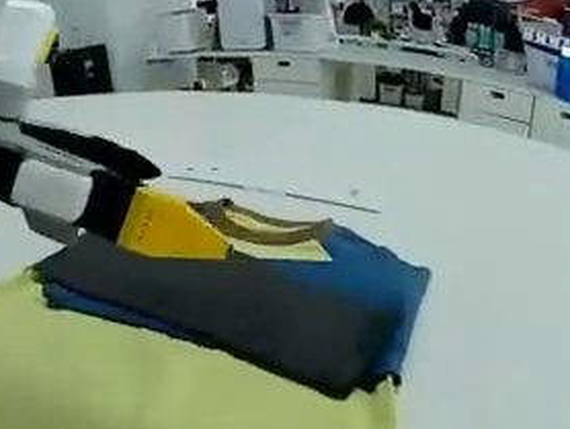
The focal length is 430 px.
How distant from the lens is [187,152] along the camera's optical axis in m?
0.664

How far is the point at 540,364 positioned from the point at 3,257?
515mm

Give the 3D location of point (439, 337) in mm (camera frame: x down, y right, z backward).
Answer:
(86, 120, -303)

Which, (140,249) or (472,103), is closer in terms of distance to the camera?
(140,249)

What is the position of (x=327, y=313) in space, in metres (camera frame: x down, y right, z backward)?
(0.071, 0.032, -0.310)

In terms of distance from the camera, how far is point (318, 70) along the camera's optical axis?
91.34 inches

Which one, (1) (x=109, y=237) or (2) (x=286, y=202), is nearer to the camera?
(1) (x=109, y=237)

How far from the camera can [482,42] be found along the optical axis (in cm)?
446.9

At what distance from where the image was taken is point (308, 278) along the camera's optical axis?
1.153 feet

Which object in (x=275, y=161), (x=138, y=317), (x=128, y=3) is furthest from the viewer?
(x=128, y=3)

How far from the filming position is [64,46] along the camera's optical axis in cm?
260.6

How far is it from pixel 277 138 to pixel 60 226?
0.559 metres

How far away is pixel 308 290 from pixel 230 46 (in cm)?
238.8

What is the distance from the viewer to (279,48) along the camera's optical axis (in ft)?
7.849

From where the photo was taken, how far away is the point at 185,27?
249.8cm

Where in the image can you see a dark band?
(251,306)

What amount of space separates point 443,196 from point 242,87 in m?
2.468

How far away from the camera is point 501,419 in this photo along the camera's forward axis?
23.3cm
